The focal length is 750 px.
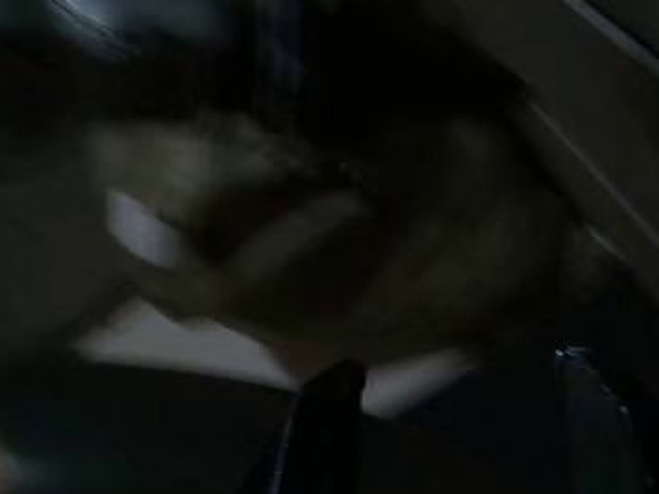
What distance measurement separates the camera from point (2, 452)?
380 millimetres

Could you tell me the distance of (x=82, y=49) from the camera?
0.303 metres

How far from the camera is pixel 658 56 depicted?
9.93 inches

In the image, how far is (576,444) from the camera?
0.098 metres

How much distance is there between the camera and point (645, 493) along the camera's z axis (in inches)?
2.89

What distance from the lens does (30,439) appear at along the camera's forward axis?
37.8 centimetres

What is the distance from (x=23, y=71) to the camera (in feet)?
0.972
